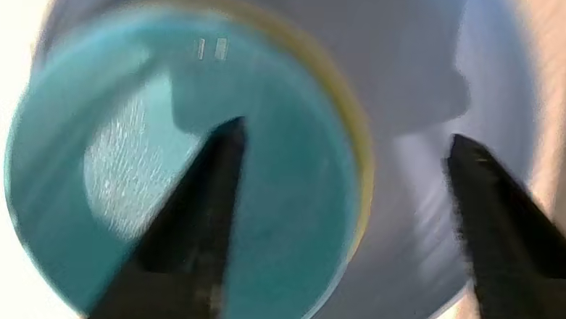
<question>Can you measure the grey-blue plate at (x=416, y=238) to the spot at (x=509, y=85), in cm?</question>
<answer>8 cm.</answer>
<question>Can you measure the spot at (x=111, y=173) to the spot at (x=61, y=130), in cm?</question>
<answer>2 cm.</answer>
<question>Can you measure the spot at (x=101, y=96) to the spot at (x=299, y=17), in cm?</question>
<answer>9 cm.</answer>
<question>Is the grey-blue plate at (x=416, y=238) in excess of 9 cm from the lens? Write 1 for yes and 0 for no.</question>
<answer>1</answer>
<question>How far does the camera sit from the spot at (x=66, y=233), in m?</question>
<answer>0.16 m.</answer>
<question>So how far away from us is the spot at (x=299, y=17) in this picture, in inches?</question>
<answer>8 in.</answer>
